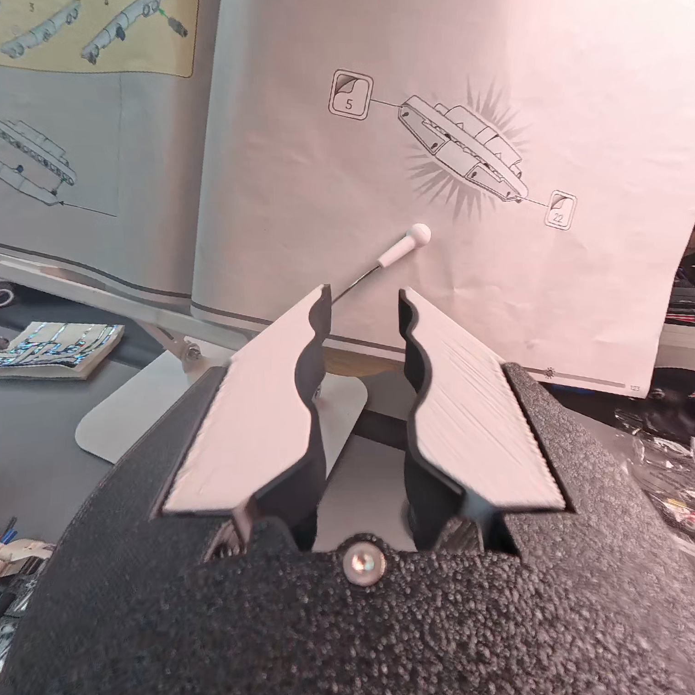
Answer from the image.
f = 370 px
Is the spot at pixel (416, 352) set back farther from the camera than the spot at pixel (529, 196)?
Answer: No
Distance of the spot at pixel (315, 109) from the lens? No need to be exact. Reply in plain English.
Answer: By my estimate, the spot at pixel (315, 109) is 15 centimetres from the camera.
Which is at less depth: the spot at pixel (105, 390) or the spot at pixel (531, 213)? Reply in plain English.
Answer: When the spot at pixel (105, 390) and the spot at pixel (531, 213) are compared by distance to the camera, the closer is the spot at pixel (531, 213).
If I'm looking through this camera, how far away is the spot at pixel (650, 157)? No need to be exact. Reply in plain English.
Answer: The distance from the camera to the spot at pixel (650, 157) is 15 centimetres.
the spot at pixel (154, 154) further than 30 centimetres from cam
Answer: No
